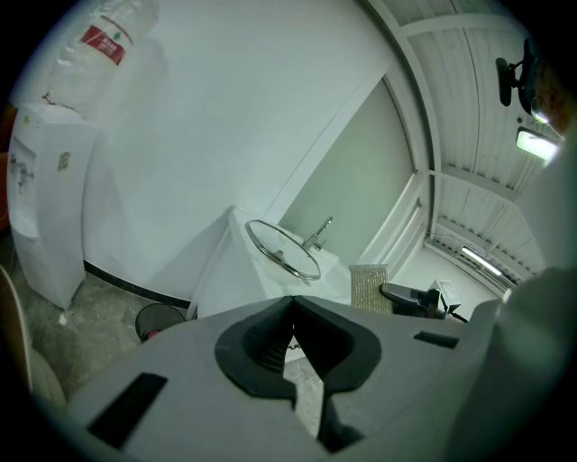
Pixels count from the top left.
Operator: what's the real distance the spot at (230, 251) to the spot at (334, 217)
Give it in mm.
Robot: 903 millimeters
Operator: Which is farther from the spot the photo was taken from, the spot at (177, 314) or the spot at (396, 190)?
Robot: The spot at (396, 190)
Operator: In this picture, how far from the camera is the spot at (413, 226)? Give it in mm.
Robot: 2253 millimeters
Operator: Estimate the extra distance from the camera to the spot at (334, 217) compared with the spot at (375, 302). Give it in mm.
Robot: 923 millimeters
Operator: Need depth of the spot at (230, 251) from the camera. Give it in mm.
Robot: 554 millimeters
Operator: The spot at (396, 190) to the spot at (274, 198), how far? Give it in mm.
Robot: 1773 millimeters
